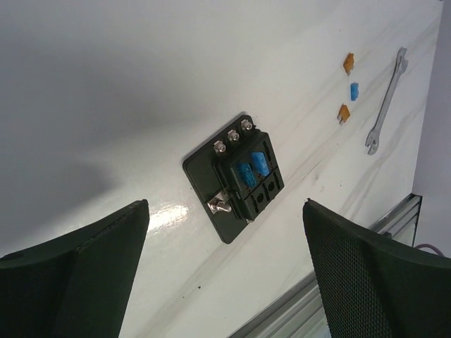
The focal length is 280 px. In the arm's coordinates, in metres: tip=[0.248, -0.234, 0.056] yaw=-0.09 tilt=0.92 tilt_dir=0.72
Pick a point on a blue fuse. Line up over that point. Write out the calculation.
Blue fuse: at (258, 160)
Going straight down, the gripper lands at: (167, 183)
Offset right in the image ≈ 0.059 m
Offset up in the image ≈ 0.010 m
Image right, in the arm's axes = (cos(yaw), sin(yaw)) = (cos(-0.09), sin(-0.09)) = (0.996, -0.090)
Image up, in the arm's axes = (-sin(yaw), cos(yaw)) = (0.090, 0.996)
Move = offset right * image right + offset up * image up = 0.059 * (0.996, -0.090) + 0.010 * (0.090, 0.996) = (0.060, 0.005) m
Target = tip + move = (0.248, -0.234) + (0.060, 0.005) = (0.308, -0.229) m
Length of the move = sqrt(0.060^2 + 0.005^2) = 0.060 m
Lined up already (within 0.02 m)? 0.060 >= 0.02, so no
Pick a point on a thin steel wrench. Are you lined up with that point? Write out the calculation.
Thin steel wrench: at (371, 142)
Going straight down, the gripper lands at: (167, 183)
Offset right in the image ≈ 0.324 m
Offset up in the image ≈ -0.008 m, after correcting for the viewing angle (in raw pixels, the point is above the landing spot)
Image right, in the arm's axes = (cos(yaw), sin(yaw)) = (cos(-0.09), sin(-0.09)) = (0.996, -0.090)
Image up, in the arm's axes = (-sin(yaw), cos(yaw)) = (0.090, 0.996)
Move = offset right * image right + offset up * image up = 0.324 * (0.996, -0.090) + (-0.008) * (0.090, 0.996) = (0.322, -0.037) m
Target = tip + move = (0.248, -0.234) + (0.322, -0.037) = (0.570, -0.271) m
Length of the move = sqrt(0.322^2 + (-0.037)^2) = 0.324 m
Lined up (within 0.02 m)? 0.324 >= 0.02, so no
